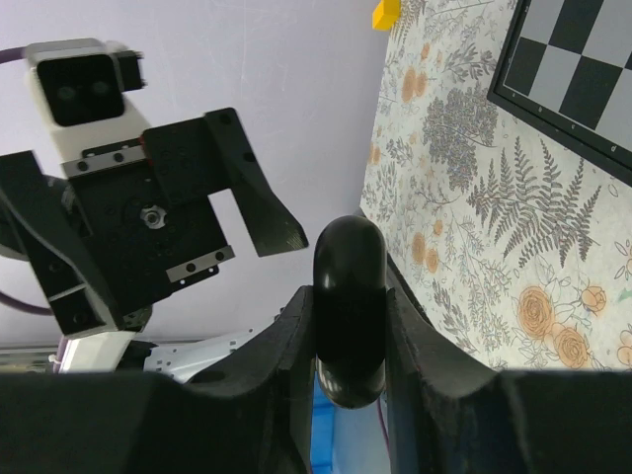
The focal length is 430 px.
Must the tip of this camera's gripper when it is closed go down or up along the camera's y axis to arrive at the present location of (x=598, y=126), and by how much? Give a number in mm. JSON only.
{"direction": "up", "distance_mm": 83}

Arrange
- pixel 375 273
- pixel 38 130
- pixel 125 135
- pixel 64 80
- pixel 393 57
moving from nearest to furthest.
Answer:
pixel 375 273, pixel 64 80, pixel 125 135, pixel 393 57, pixel 38 130

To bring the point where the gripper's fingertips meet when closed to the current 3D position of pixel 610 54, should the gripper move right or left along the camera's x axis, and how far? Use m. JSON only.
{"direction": "right", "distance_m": 0.152}

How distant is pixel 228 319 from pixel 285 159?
35.7 centimetres

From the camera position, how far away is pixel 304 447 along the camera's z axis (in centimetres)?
9.8

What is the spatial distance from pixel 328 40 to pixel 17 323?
748mm

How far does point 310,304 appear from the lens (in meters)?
0.122

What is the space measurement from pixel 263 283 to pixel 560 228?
0.653 meters

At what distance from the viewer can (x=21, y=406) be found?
3.4 centimetres

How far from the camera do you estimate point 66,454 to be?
3.1 centimetres

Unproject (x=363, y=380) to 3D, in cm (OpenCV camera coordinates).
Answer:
(1.5, 4.5, 13.4)

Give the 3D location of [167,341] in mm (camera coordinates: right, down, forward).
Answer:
(-300, 213, 894)

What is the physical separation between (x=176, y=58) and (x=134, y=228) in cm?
47.0

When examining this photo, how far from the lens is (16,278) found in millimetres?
787

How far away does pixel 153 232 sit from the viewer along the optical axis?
0.919 ft

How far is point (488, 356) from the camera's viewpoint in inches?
14.32

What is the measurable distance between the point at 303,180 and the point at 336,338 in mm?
660

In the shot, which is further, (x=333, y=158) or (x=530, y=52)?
(x=333, y=158)

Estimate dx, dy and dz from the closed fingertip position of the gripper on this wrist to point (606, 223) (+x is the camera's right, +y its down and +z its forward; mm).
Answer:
(166, -28, 97)

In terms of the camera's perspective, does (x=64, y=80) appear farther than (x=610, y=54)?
Yes

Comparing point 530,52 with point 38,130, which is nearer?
point 530,52

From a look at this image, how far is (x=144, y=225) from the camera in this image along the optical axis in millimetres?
278

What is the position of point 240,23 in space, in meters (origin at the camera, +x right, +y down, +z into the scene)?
(-0.111, -0.317, 0.646)

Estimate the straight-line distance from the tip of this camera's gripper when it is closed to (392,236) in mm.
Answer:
464

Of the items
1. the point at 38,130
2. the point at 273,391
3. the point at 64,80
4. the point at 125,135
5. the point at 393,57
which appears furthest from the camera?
the point at 38,130

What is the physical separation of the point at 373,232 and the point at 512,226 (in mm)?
246

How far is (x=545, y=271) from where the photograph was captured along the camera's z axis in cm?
29.7
